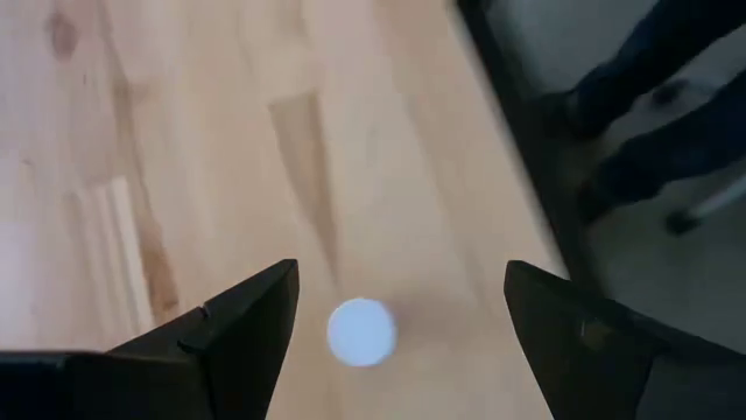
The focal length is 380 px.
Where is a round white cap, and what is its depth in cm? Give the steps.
Position in the image: (359, 333)
Endpoints: (326, 332), (398, 332)
Size in the image = 398 - 326 = 72 px
Real size ≈ 2.9 cm
Distance = focal length · real size / size in the image = 380 · 2.9 / 72 = 15.3 cm
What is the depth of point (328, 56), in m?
0.25
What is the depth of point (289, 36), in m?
0.26
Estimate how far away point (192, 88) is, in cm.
24.8
